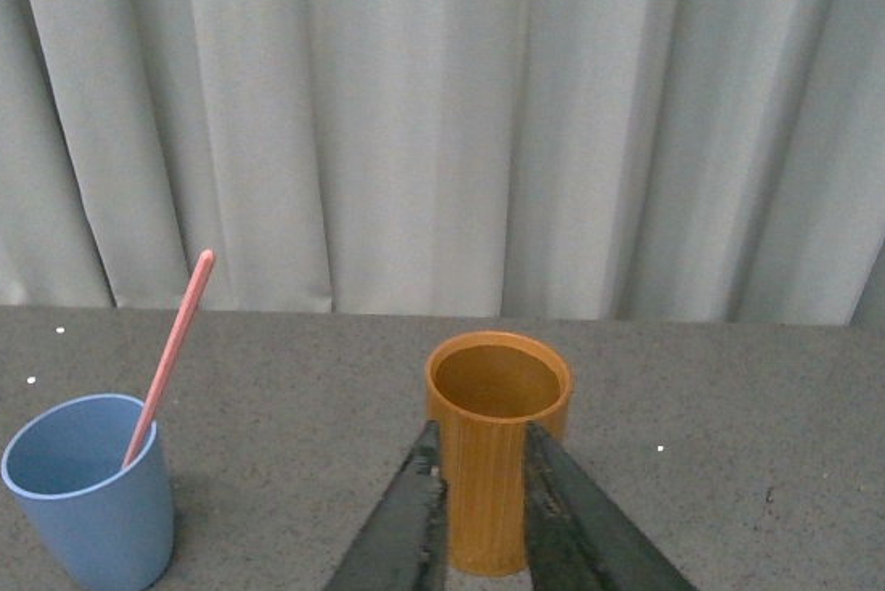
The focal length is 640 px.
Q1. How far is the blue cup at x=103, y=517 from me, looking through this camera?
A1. Approximately 33.4cm

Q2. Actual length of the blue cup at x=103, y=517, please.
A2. Approximately 11.8cm

